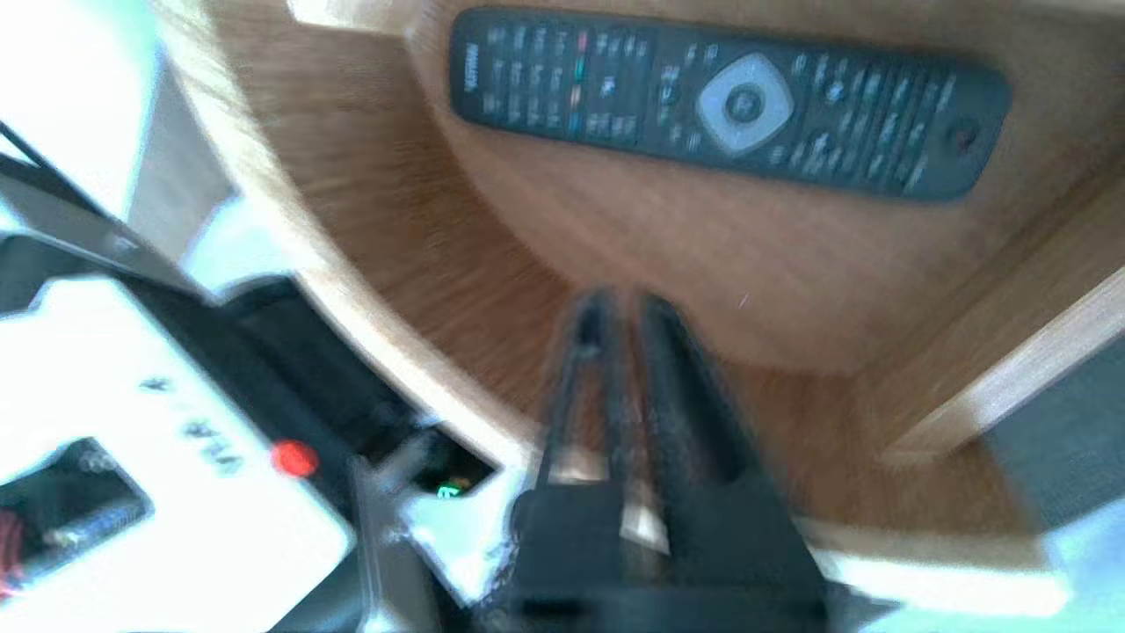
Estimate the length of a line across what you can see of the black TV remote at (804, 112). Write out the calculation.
Real size ≈ 21.2 cm
Edge pixels: (450, 66), (997, 137)
Size in the image = √((997 − 450)² + (137 − 66)²) = 552 px
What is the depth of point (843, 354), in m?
0.244
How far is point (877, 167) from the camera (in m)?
0.199
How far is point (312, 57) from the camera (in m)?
0.226
